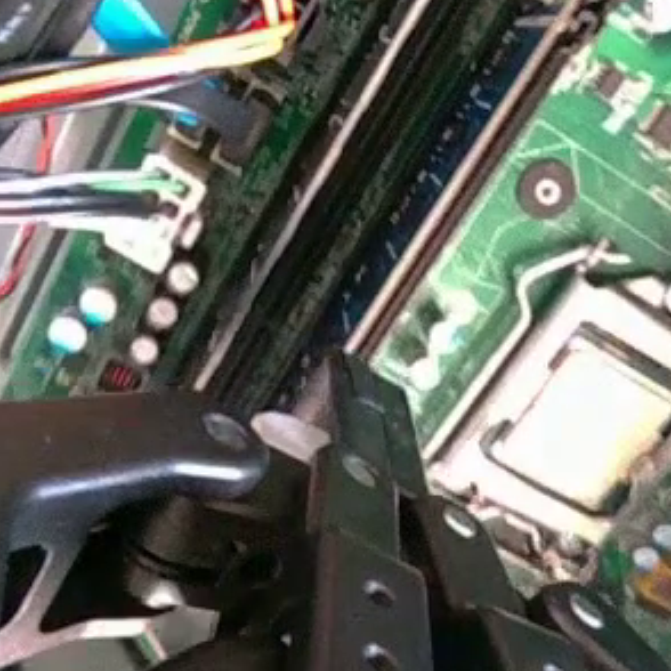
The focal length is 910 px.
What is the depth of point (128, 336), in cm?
19.6
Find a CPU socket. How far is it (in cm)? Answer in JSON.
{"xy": [589, 402], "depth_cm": 20.1}
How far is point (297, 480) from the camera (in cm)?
12.5
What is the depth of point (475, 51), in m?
0.168
